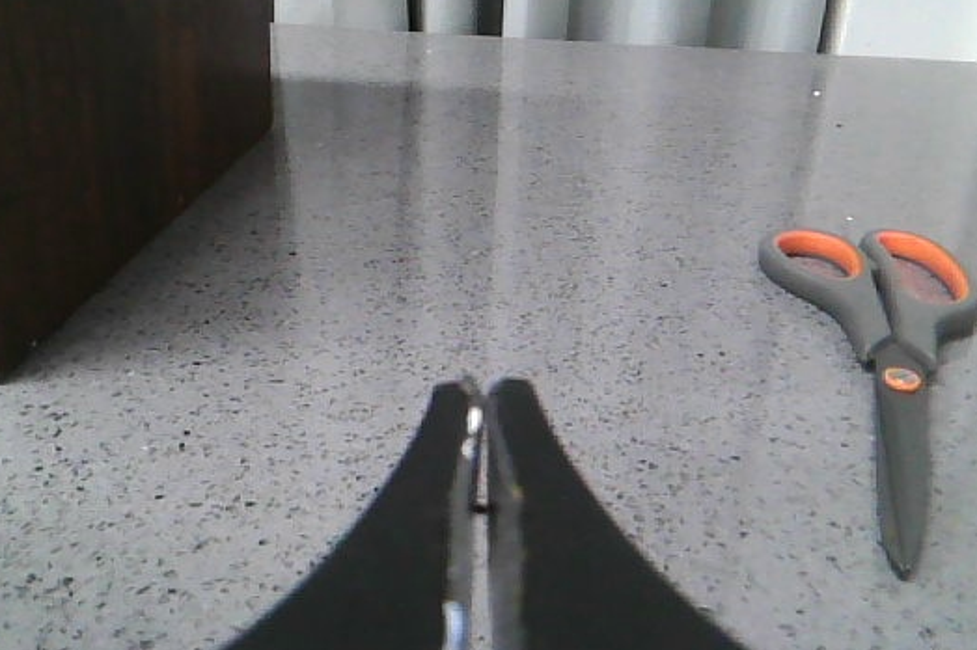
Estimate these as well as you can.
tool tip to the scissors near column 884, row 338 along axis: 16.5 cm
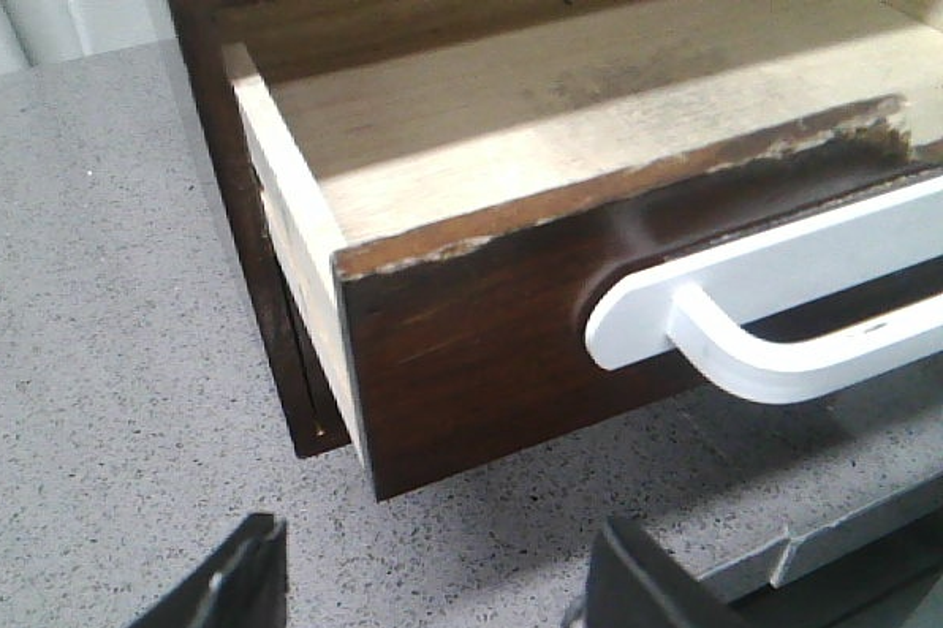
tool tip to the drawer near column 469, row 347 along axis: 7.0 cm
